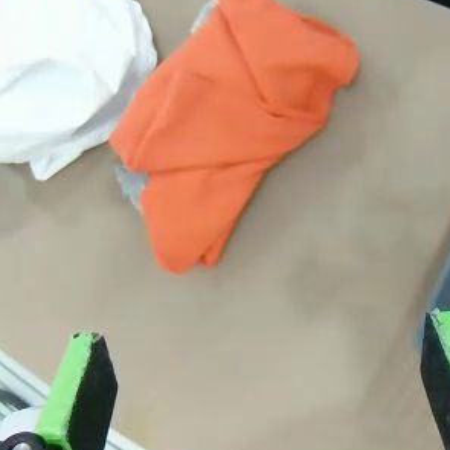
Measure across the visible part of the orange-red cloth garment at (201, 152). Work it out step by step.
Real span ≈ 26.7 cm
Edges: (150, 235), (290, 10)
Span in pixels = sqrt((290 - 150)^2 + (235 - 10)^2) = 265 px
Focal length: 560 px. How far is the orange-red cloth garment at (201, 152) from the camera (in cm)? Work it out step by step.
Distance from the camera = focal length * real span / span in pixels = 560 * 26.7 / 265 = 56.4 cm
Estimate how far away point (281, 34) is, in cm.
53.1
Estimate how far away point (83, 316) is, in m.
0.609
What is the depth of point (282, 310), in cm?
57.1
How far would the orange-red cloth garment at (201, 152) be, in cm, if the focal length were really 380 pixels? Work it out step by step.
Distance from the camera = focal length * real span / span in pixels = 380 * 26.7 / 265 = 38.3 cm
